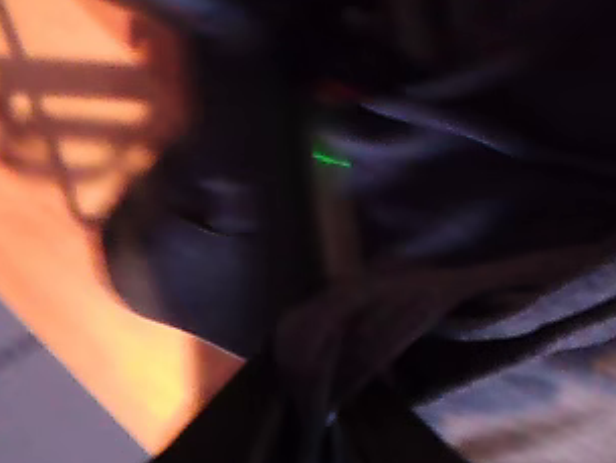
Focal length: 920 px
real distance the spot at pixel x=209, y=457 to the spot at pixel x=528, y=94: 168 mm.
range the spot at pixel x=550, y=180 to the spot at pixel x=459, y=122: 28 mm.
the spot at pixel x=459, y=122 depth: 244 mm.
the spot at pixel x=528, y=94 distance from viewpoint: 237 mm.
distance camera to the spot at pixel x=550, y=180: 244 mm.
